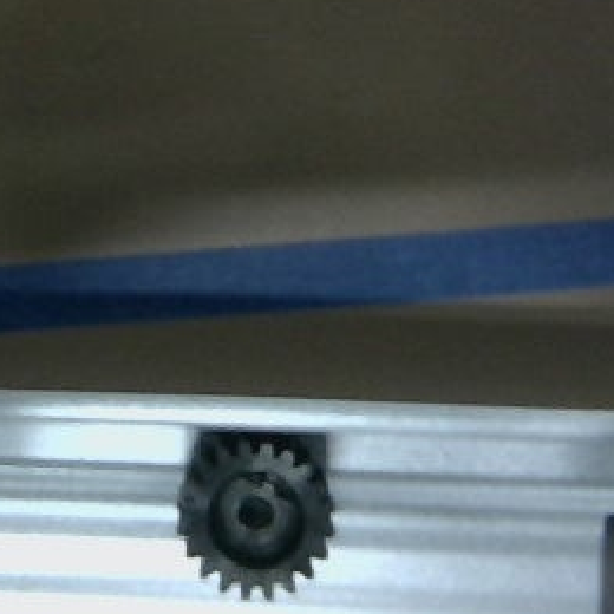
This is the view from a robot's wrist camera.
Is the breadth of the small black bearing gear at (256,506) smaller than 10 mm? No.
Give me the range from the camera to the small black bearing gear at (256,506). 15.1 cm.
